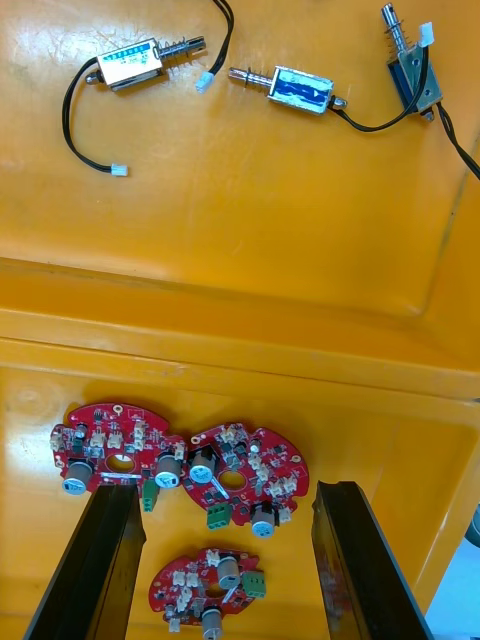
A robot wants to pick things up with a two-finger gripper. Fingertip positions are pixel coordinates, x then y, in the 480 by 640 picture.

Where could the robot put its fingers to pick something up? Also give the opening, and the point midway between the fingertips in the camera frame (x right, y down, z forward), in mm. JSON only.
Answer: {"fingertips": [[142, 22], [169, 99]], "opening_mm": 37, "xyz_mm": [-38, -126, 198]}

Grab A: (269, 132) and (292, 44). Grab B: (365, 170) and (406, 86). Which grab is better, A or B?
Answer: A

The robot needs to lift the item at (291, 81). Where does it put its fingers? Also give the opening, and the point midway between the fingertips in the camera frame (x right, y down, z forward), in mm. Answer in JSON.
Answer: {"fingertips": [[266, 125], [288, 48]], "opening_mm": 38, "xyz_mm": [24, -115, 203]}

